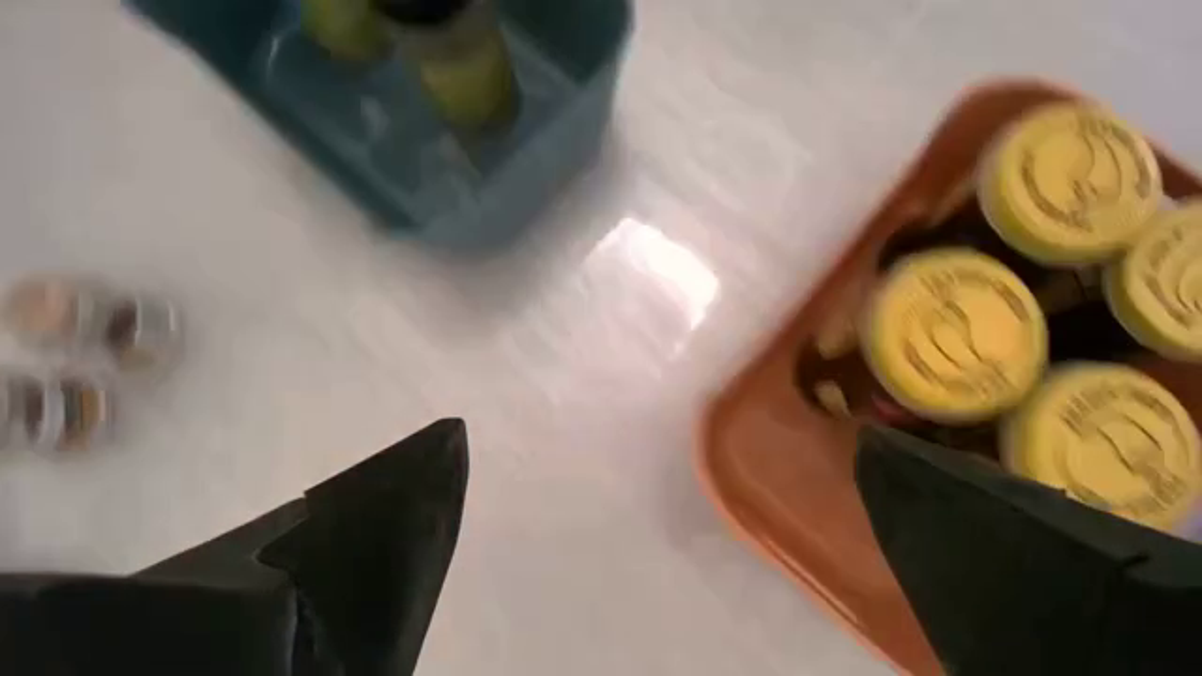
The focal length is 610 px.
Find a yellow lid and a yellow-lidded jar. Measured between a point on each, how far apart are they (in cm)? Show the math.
Yellow lid: pixel (953, 331), depth ≈ 18.1 cm
Yellow-lidded jar: pixel (1071, 169), depth ≈ 18.8 cm
Offset across the image ≈ 6.5 cm
Depth offset = 18.8 - 18.1 = 0.7 cm
Distance = √(offset across the image² + depth offset²) = √(6.5² + 0.7²) = 6.5 cm
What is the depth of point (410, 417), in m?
0.302
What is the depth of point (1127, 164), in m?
0.187
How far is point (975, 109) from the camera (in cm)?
23.3
